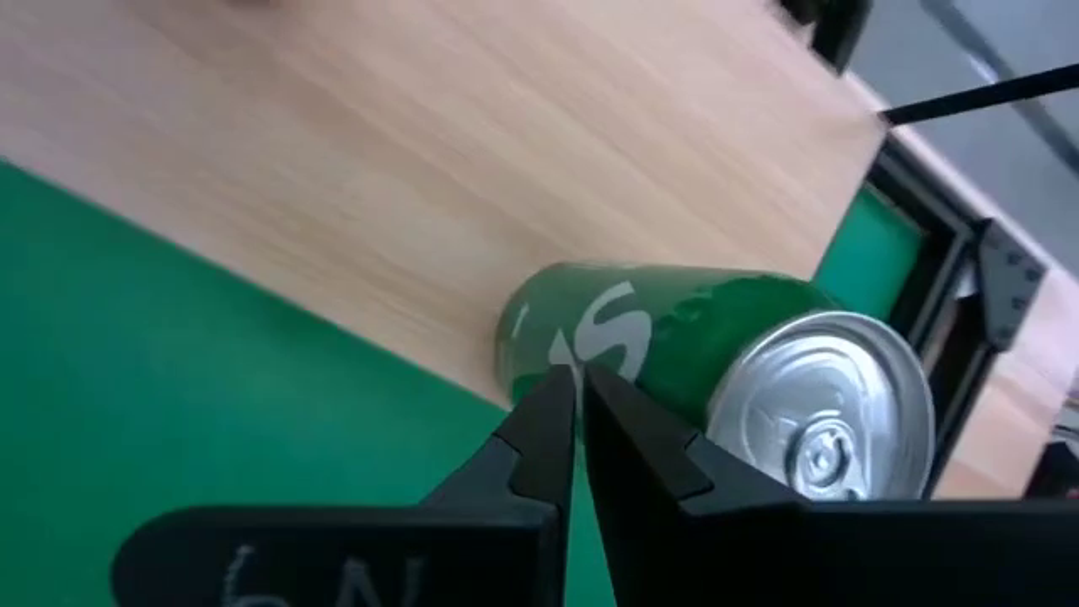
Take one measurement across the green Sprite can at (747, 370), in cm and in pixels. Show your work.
True size ≈ 12.8 cm
Opposite edges: (513, 295), (930, 429)
Apparent size = √((930 - 513)² + (429 - 295)²) = 438 px
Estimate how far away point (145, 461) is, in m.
0.22
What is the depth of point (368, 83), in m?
0.18
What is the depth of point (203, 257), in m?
0.18
